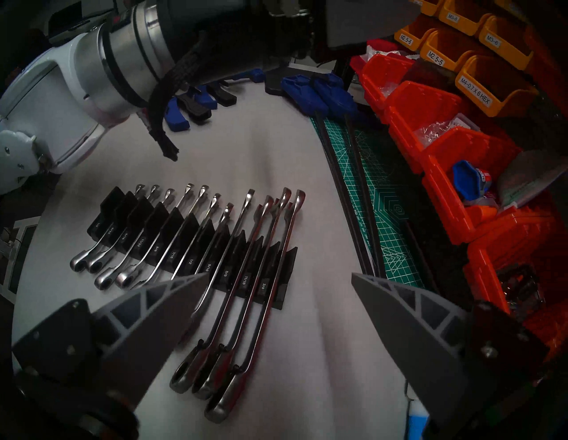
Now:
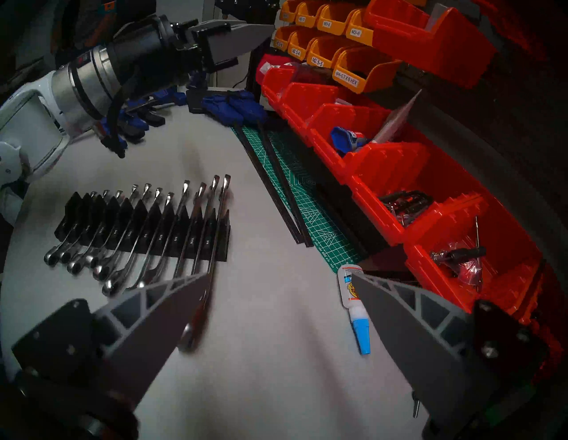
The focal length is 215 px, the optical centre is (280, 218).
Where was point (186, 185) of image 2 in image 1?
[249, 197]
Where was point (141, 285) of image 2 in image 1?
hidden
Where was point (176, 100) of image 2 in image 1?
[252, 76]
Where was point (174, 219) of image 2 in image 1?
[229, 241]
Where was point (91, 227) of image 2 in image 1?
[129, 236]
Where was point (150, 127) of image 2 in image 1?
[219, 106]
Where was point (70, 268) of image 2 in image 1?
[98, 283]
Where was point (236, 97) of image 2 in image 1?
[323, 82]
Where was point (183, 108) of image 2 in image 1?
[259, 86]
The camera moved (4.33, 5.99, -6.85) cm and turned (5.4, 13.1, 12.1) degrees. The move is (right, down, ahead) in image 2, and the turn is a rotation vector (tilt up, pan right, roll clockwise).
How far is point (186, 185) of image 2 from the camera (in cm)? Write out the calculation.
Same point in image 1: (249, 197)
Lens distortion: small
With the camera's turn undone = (249, 197) rotated by (-5.4, -13.1, -12.1) degrees = (195, 229)
Disparity in y = 229 − 185 = 44 px
Pixels from centre = 229 − 218 = 11 px
Depth = (focal length × move down − pixels from centre × move ahead) / disparity = (215 × 5.99 − 11 × (-6.85)) / 44 = (1287.85 − (-75.35)) / 44 = 1363.2 / 44 = 31.0 cm
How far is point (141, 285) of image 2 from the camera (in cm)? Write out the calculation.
Same point in image 1: hidden, so can't triangulate
Depth by eye ≈ 20.4 cm
